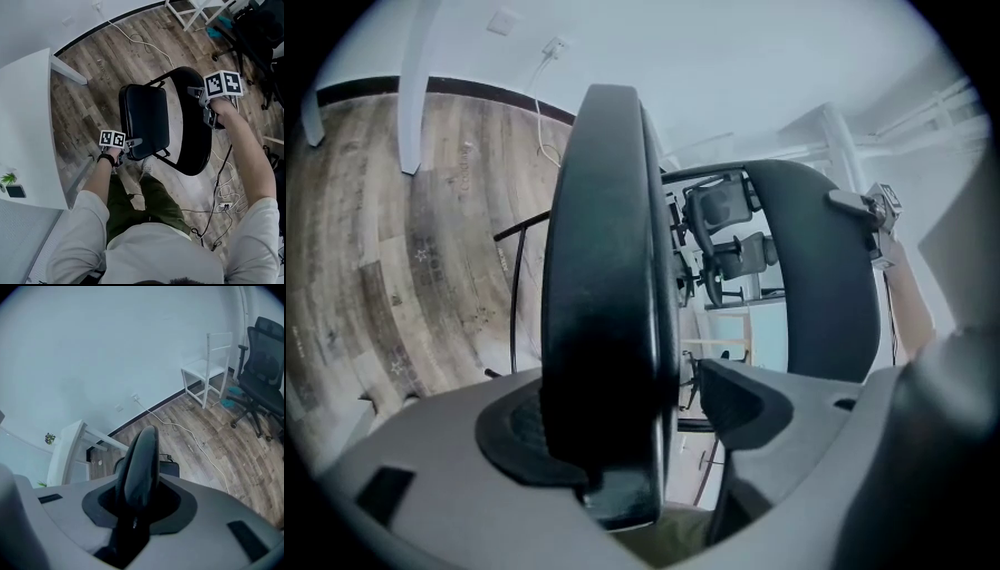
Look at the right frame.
Question: For pixel 663,140 and pixel 509,168, how much farther from the camera is the first?
Answer: 0.434 m

Question: Depth of pixel 740,351 from the viewer?
Answer: 2.243 m

Question: How far is pixel 679,133 from where the picture was taken?
Answer: 1.193 m

Question: Camera-wise, pixel 708,145 or pixel 738,178, which is closer?
Answer: pixel 708,145

Question: i need the depth for pixel 690,372
Answer: 1.858 m

